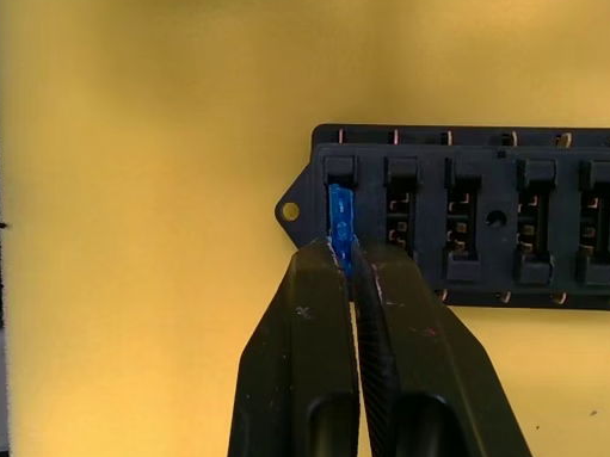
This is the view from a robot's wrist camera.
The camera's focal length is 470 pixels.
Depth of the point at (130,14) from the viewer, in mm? 139 mm.
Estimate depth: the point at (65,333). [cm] 14.7 cm.
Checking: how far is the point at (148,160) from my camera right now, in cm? 14.1 cm.
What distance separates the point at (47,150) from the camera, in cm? 14.4 cm.
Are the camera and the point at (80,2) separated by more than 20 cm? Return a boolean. False
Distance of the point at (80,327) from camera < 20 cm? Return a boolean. True
